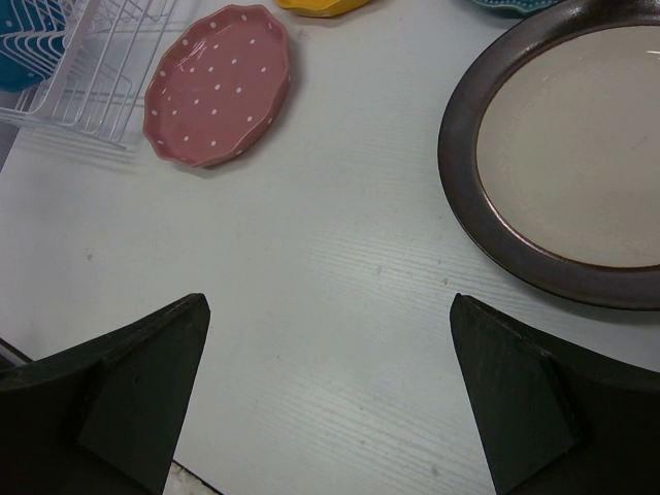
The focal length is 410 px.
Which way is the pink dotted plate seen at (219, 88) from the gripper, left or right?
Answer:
left
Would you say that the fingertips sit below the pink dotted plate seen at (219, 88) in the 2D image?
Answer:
yes
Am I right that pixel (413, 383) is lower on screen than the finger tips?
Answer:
yes
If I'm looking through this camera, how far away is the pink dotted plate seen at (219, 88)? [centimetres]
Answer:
about 44.9 cm
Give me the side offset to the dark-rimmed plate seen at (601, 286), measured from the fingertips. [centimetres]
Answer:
16.4 cm right
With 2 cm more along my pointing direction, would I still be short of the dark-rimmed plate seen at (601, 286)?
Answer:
yes
